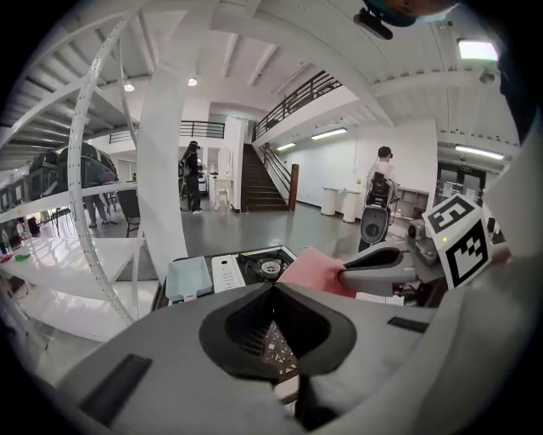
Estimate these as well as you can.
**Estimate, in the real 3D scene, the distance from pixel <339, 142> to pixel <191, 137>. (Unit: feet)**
18.4

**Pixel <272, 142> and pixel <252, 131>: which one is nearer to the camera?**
pixel <272, 142>

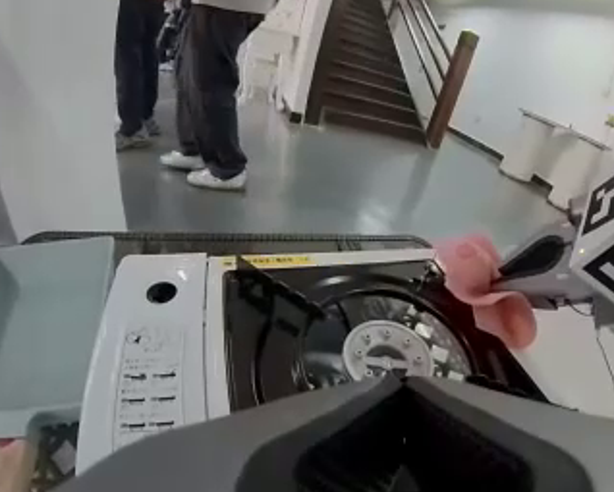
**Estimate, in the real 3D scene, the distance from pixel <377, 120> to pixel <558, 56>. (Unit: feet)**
7.3

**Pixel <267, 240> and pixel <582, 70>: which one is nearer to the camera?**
pixel <267, 240>

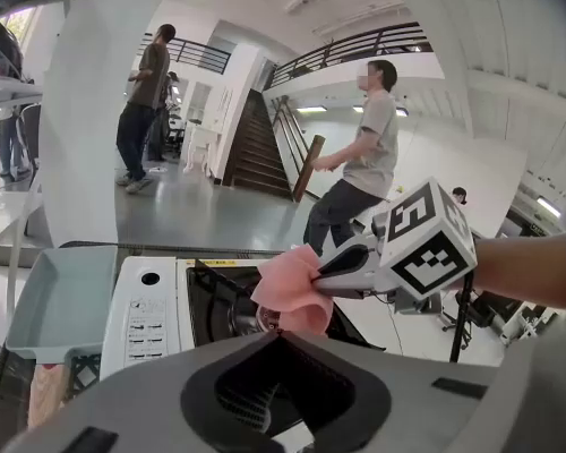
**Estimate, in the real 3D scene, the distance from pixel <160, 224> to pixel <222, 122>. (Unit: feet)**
6.7

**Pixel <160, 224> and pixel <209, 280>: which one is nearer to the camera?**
pixel <209, 280>

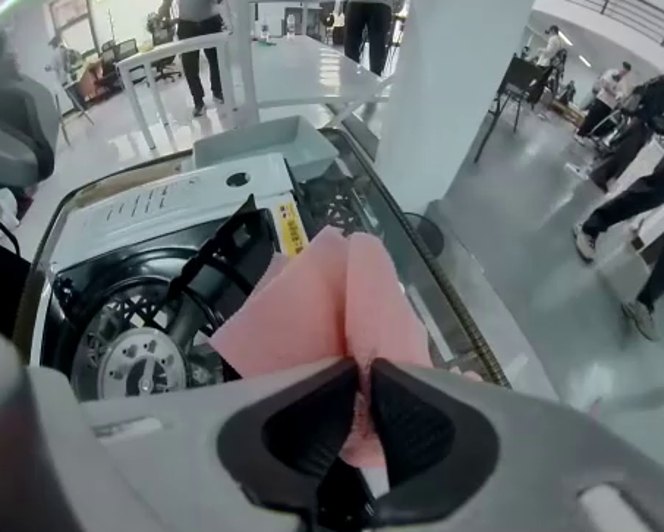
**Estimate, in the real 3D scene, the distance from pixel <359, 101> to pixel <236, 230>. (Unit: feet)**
2.4

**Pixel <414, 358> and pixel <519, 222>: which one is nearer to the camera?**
pixel <414, 358>

